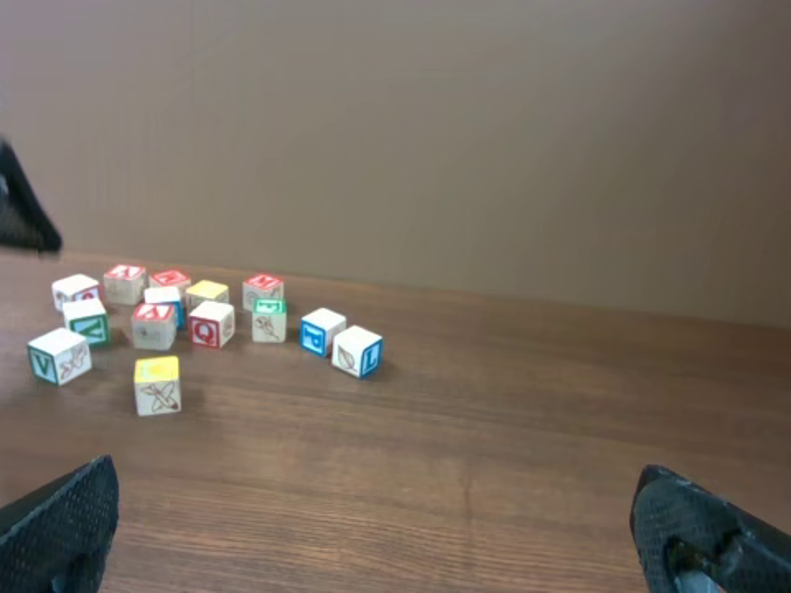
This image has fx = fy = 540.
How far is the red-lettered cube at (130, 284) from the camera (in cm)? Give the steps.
Real span ≈ 3.8 cm
Edges: (104, 284), (145, 284)
Apparent span = 145 − 104 = 41 px
Distance = focal length × real span ÷ apparent span = 540 × 3.8 ÷ 41 = 50.0 cm
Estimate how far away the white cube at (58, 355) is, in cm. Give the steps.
Real span ≈ 3.9 cm
Edges: (49, 332), (69, 379)
Apparent span = √((69 − 49)² + (379 − 332)²) = 51 px
Distance = focal length × real span ÷ apparent span = 540 × 3.9 ÷ 51 = 41.3 cm
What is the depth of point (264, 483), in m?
0.338
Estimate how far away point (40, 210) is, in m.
0.346
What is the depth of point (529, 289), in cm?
64.2
